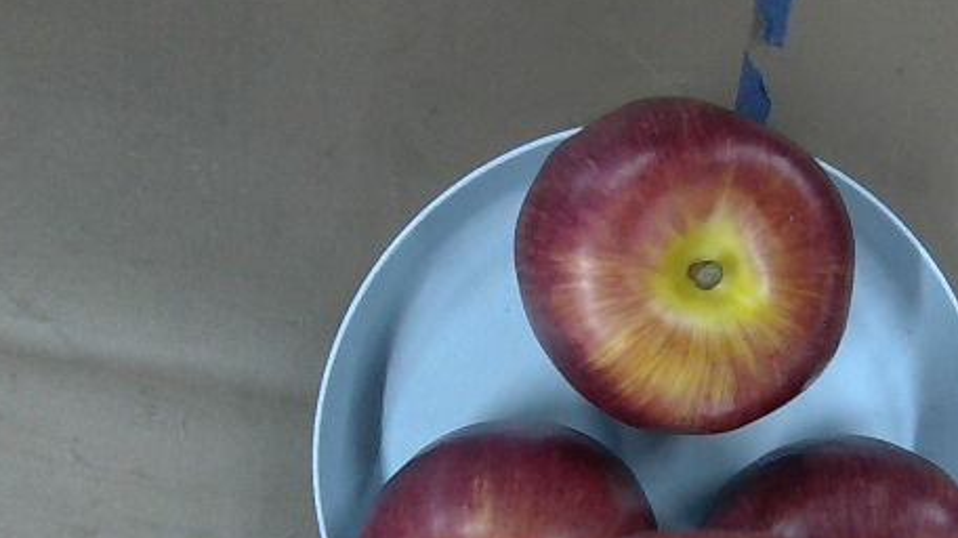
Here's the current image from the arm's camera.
> How far does the apple located at <685, 242> lie from the point of view of this shot?
Roughly 205 millimeters.
> Hey, how wide's the apple located at <685, 242>?
Roughly 75 millimeters.
